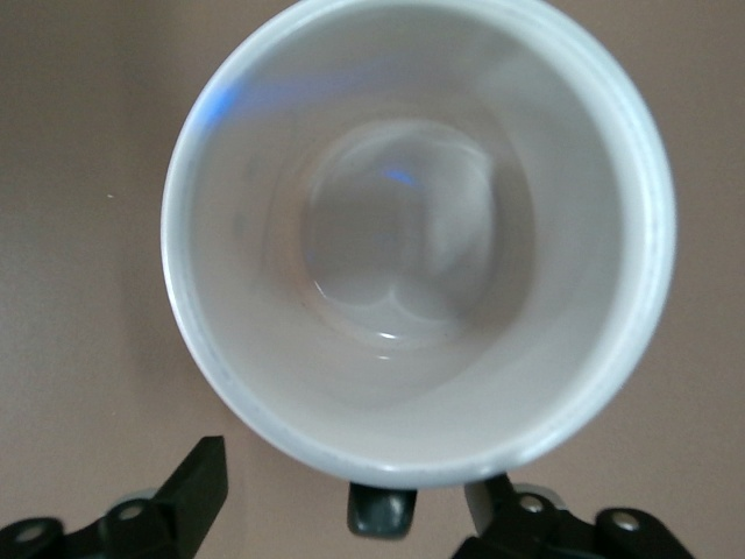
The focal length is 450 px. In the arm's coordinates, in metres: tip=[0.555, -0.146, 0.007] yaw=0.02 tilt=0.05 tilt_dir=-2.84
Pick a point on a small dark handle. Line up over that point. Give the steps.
Small dark handle: pixel (378, 512)
Spot straight below the gripper: (347, 435)
Error right in the picture ≈ 0.013 m
Error up in the picture ≈ 0.013 m (measured in the arm's xy plane; from this camera angle, the point appears below the landing spot)
Picture right, in the arm's axes = (cos(yaw), sin(yaw)) = (cos(0.02), sin(0.02)) = (1.000, 0.020)
Picture up, in the arm's axes = (-sin(yaw), cos(yaw)) = (-0.020, 1.000)
Move = error right × picture right + error up × picture up = 0.013 × (1.000, 0.020) + 0.013 × (-0.020, 1.000) = (0.013, 0.013) m
Goal = tip + move = (0.555, -0.146) + (0.013, 0.013) = (0.568, -0.133) m
Distance to move = √(0.013² + 0.013²) = 0.018 m
Lined up before moving (within 0.02 m)? 0.018 < 0.02, so yes
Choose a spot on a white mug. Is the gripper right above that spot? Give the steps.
White mug: pixel (420, 206)
Spot straight below the gripper: (347, 435)
Error right in the picture ≈ 0.028 m
Error up in the picture ≈ 0.086 m
Picture right, in the arm's axes = (cos(yaw), sin(yaw)) = (cos(0.02), sin(0.02)) = (1.000, 0.020)
Picture up, in the arm's axes = (-sin(yaw), cos(yaw)) = (-0.020, 1.000)
Move = error right × picture right + error up × picture up = 0.028 × (1.000, 0.020) + 0.086 × (-0.020, 1.000) = (0.026, 0.087) m
Goal = tip + move = (0.555, -0.146) + (0.026, 0.087) = (0.581, -0.059) m
Distance to move = √(0.026² + 0.087²) = 0.091 m
Lined up (within 0.02 m)? 0.091 ≥ 0.02, so no
